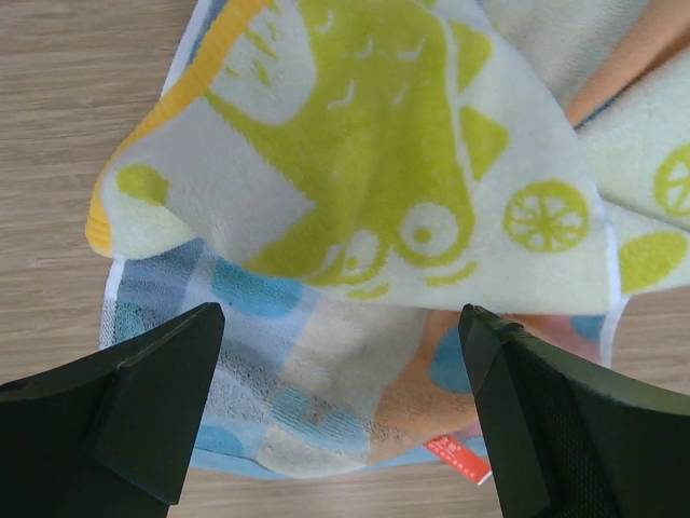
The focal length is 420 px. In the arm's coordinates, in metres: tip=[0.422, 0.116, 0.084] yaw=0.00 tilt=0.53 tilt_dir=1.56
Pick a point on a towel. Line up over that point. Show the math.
Towel: at (384, 162)
Spot straight below the gripper: (339, 272)
Offset right in the image ≈ 0.018 m
Offset up in the image ≈ 0.046 m
Image right, in the arm's axes = (cos(yaw), sin(yaw)) = (cos(0.00), sin(0.00)) = (1.000, 0.000)
Image up, in the arm's axes = (-sin(yaw), cos(yaw)) = (0.000, 1.000)
Move = offset right × image right + offset up × image up = 0.018 × (1.000, 0.000) + 0.046 × (0.000, 1.000) = (0.018, 0.046) m
Goal = tip + move = (0.422, 0.116) + (0.018, 0.046) = (0.440, 0.162) m
Distance to move = √(0.018² + 0.046²) = 0.049 m
Lined up before the move (within 0.02 m)? 0.049 ≥ 0.02, so no
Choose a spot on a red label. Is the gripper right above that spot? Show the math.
Red label: at (444, 447)
Spot straight below the gripper: (339, 272)
Offset right in the image ≈ 0.058 m
Offset up in the image ≈ -0.112 m
Image right, in the arm's axes = (cos(yaw), sin(yaw)) = (cos(0.00), sin(0.00)) = (1.000, 0.000)
Image up, in the arm's axes = (-sin(yaw), cos(yaw)) = (0.000, 1.000)
Move = offset right × image right + offset up × image up = 0.058 × (1.000, 0.000) + (-0.112) × (0.000, 1.000) = (0.058, -0.112) m
Goal = tip + move = (0.422, 0.116) + (0.058, -0.112) = (0.480, 0.004) m
Distance to move = √(0.058² + (-0.112)²) = 0.126 m
Lined up (within 0.02 m)? 0.126 ≥ 0.02, so no
